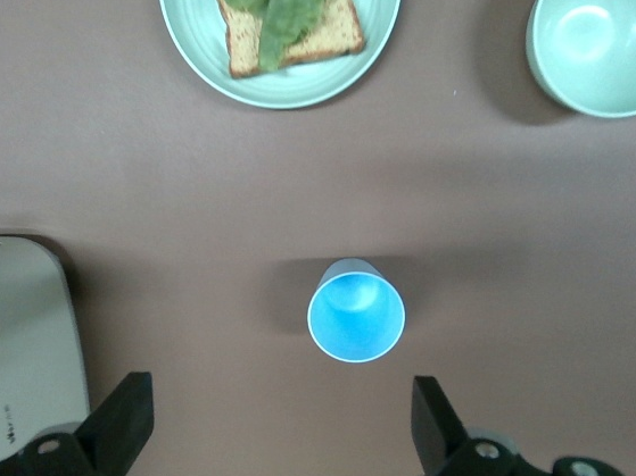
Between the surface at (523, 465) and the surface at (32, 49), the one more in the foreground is the surface at (523, 465).
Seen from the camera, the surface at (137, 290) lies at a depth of 43.6 cm.
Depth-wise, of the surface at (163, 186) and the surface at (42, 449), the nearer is the surface at (42, 449).
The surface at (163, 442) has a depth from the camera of 47.3 cm.
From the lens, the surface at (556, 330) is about 43.8 cm away.
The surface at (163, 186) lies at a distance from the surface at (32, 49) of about 16.7 cm.
